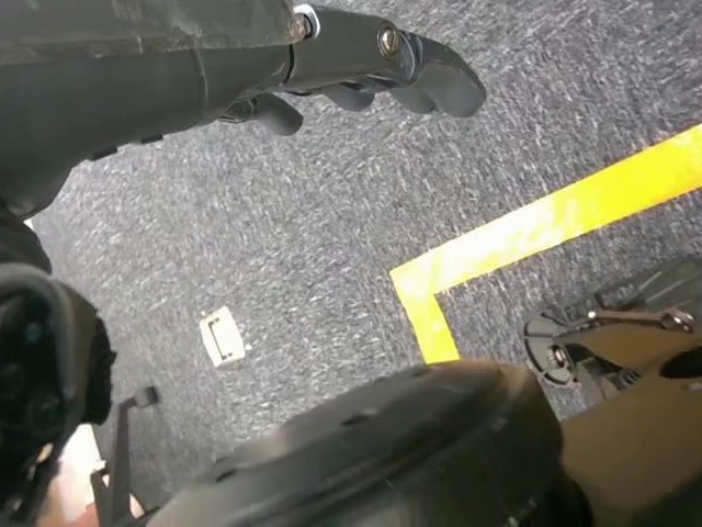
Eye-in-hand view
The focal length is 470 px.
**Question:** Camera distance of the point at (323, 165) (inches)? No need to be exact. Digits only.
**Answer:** 28

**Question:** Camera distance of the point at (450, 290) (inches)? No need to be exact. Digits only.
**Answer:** 24

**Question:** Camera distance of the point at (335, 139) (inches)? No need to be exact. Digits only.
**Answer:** 27

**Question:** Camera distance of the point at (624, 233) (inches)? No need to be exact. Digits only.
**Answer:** 19

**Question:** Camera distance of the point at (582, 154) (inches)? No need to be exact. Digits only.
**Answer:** 19

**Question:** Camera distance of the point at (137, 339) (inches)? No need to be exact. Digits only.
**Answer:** 45

